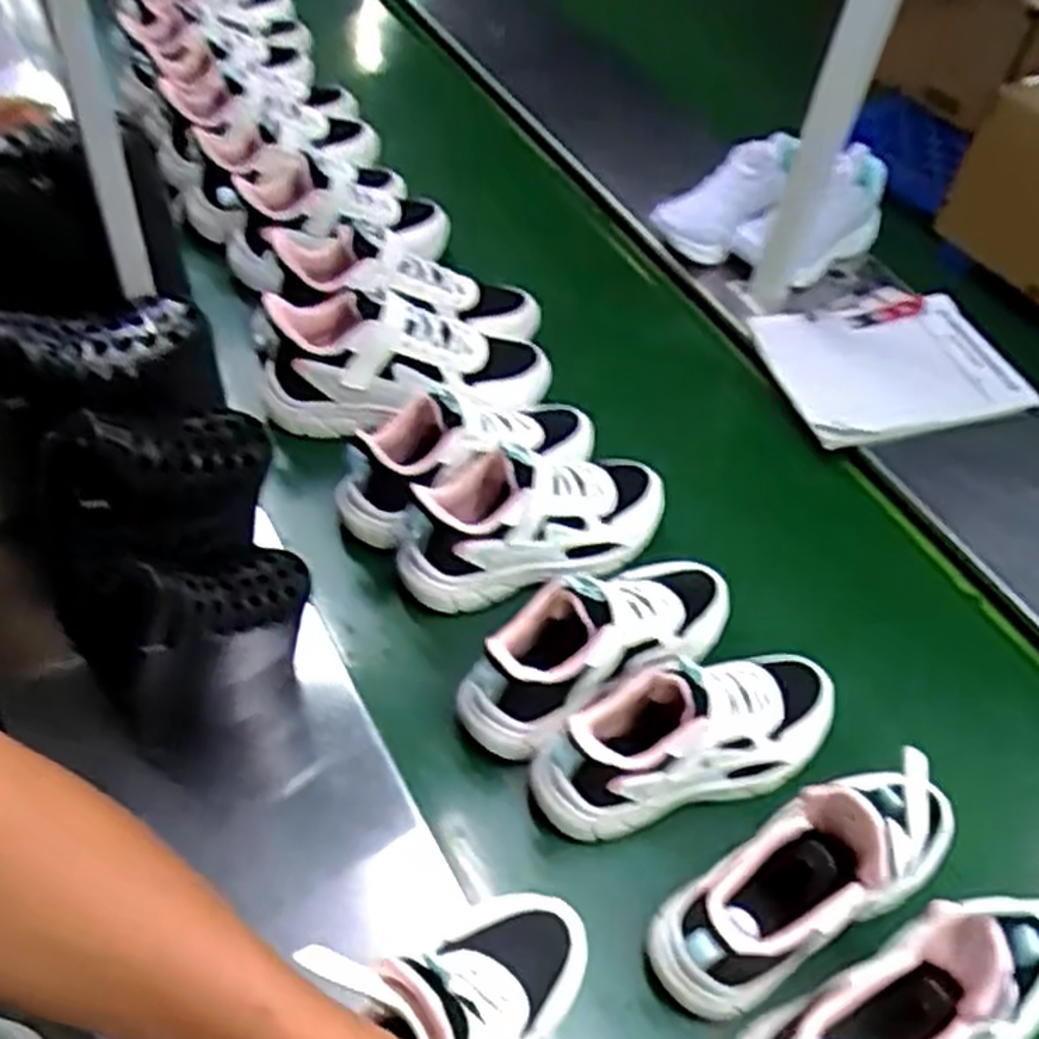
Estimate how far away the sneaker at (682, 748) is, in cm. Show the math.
Opposite edges: (529, 785), (835, 693)
True span across the view ≈ 23.8 cm
Span in the image = √((835 − 529)² + (785 − 693)²) = 320 px
Focal length ≈ 940 px
Depth = focal length × true span / span in the image = 940 × 23.8 / 320 = 69.9 cm
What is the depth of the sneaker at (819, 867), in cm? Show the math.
Opposite edges: (657, 984), (938, 786)
True span across the view ≈ 22.9 cm
Span in the image = √((938 − 657)² + (984 − 786)²) = 344 px
Depth = focal length × true span / span in the image = 940 × 22.9 / 344 = 62.6 cm
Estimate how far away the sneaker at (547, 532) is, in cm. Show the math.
Opposite edges: (395, 560), (663, 482)
True span across the view ≈ 24.2 cm
Span in the image = √((663 − 395)² + (560 − 482)²) = 279 px
Depth = focal length × true span / span in the image = 940 × 24.2 / 279 = 81.5 cm
